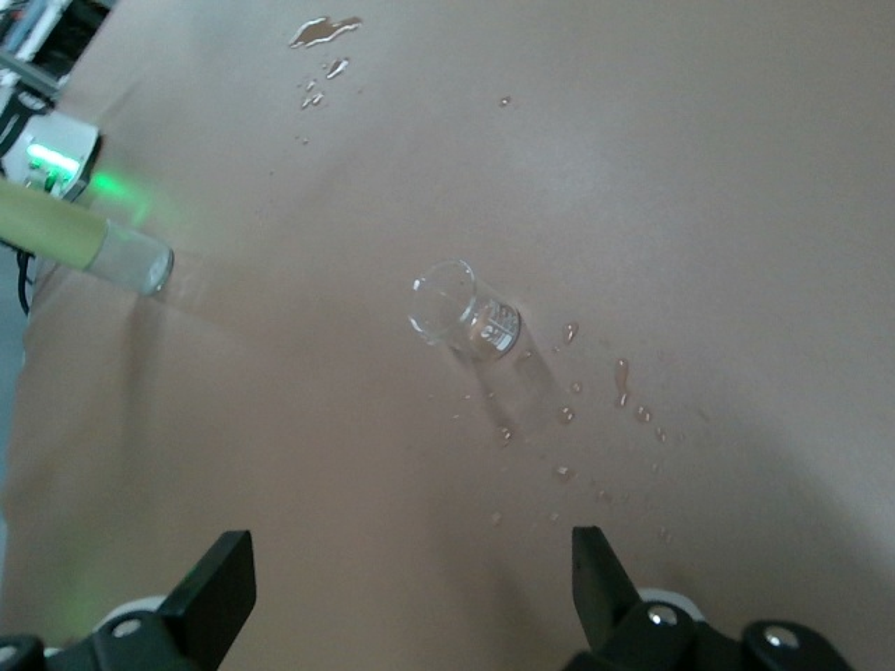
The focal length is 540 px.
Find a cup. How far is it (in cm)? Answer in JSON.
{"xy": [480, 329], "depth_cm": 37.5}
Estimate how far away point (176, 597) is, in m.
0.115
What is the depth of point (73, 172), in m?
1.041
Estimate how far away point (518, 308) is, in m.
0.363
